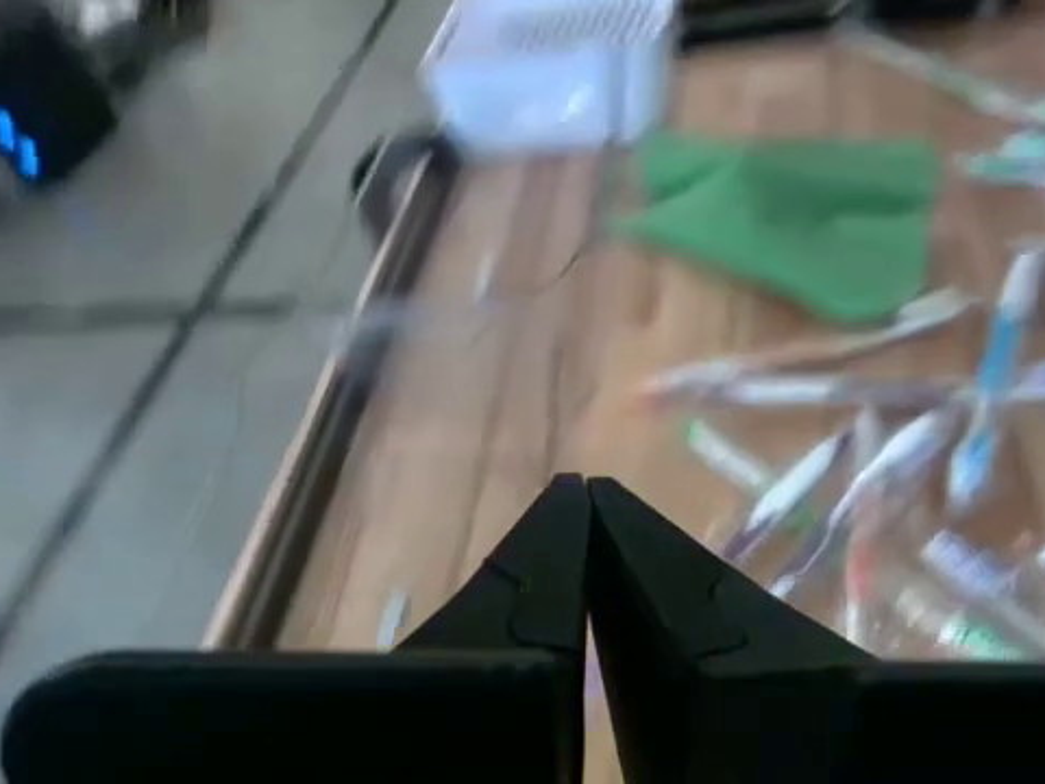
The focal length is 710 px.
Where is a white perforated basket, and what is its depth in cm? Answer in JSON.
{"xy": [547, 68], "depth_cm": 52.3}
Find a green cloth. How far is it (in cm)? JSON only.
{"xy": [800, 216], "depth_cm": 44.5}
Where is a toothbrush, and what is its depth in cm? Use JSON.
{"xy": [974, 458], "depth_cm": 33.7}
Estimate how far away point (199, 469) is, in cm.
179.5
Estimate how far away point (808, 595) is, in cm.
31.1
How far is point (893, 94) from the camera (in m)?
0.526
